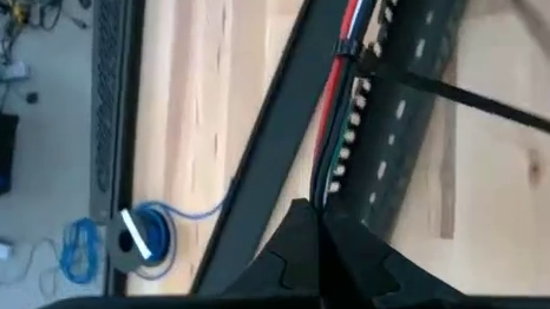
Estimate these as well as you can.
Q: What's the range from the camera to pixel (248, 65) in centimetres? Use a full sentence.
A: Looking through the camera, pixel (248, 65) is about 39.0 cm away.
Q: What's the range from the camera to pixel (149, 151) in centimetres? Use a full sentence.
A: Looking through the camera, pixel (149, 151) is about 45.9 cm away.
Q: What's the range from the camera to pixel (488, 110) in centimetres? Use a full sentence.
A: Looking through the camera, pixel (488, 110) is about 26.6 cm away.
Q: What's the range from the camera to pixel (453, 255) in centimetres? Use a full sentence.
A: Looking through the camera, pixel (453, 255) is about 27.6 cm away.
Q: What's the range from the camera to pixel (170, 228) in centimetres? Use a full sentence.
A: Looking through the camera, pixel (170, 228) is about 43.1 cm away.
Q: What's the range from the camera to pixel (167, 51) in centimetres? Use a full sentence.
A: Looking through the camera, pixel (167, 51) is about 45.6 cm away.
